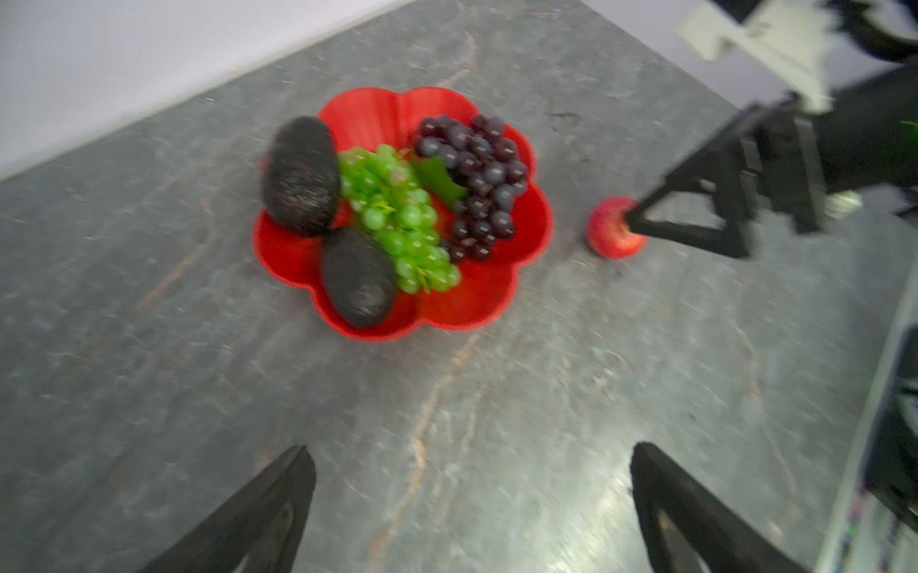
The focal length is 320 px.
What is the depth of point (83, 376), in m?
0.247
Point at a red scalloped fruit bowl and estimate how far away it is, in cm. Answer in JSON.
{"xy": [371, 116], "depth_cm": 33.4}
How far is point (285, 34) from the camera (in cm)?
41.8
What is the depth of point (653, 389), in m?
0.289
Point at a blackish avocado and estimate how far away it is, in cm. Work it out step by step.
Location: (301, 177)
Endpoints: (300, 117), (300, 235)
Size in pixels = 235 - 117 = 118 px
Physical size ≈ 8.7 cm
Depth = focal length × physical size / size in pixels = 320 × 8.7 / 118 = 23.6 cm
